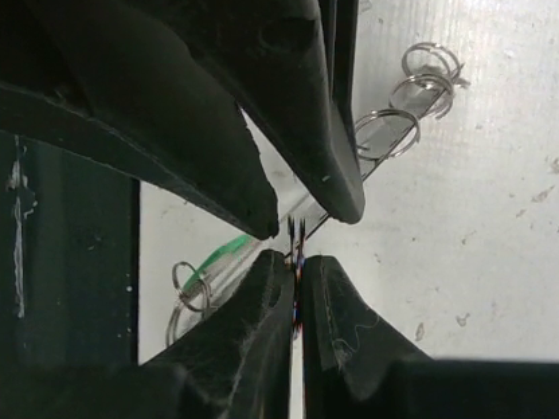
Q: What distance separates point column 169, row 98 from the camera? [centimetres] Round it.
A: It's about 12 centimetres away.
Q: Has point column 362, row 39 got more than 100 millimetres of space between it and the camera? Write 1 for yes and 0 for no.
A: 1
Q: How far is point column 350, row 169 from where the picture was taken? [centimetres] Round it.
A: Roughly 13 centimetres from the viewpoint.
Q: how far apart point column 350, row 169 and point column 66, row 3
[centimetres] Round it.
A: My estimate is 7 centimetres.
